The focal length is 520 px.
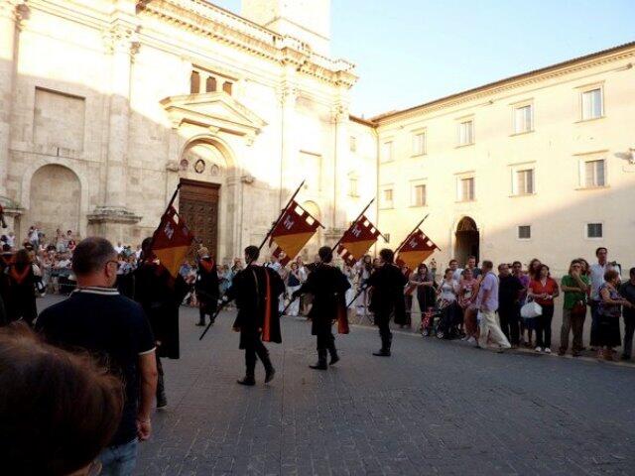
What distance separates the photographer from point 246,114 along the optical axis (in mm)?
26797

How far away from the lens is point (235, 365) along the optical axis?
8.96 metres

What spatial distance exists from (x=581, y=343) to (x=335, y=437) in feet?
26.0

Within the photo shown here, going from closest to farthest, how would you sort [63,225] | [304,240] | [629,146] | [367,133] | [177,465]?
[177,465] → [304,240] → [63,225] → [629,146] → [367,133]

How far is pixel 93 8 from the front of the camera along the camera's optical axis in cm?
2169

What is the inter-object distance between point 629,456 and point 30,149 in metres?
21.8

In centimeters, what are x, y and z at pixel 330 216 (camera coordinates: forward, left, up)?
(3127, -81, 129)

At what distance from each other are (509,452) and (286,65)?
87.9 feet

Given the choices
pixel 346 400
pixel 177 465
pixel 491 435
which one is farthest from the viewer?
pixel 346 400

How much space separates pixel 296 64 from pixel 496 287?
69.9 ft

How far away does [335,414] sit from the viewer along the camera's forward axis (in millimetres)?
6117

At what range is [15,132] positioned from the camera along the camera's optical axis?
20141 millimetres

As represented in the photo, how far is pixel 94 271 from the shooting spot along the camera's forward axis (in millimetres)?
3035

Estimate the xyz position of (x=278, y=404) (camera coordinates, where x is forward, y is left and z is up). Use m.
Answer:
(6.54, 0.49, -2.10)

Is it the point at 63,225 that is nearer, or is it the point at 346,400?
the point at 346,400

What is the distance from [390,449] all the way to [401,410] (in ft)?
4.59

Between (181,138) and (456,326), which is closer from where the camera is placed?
(456,326)

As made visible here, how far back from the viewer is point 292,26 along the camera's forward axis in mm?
31562

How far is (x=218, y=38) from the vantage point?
25922 millimetres

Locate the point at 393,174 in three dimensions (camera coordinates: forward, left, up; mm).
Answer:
(37156, -5450, 4595)

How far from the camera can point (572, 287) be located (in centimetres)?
1067

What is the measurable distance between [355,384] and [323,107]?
25828 mm

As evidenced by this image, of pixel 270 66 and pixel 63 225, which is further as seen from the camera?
pixel 270 66
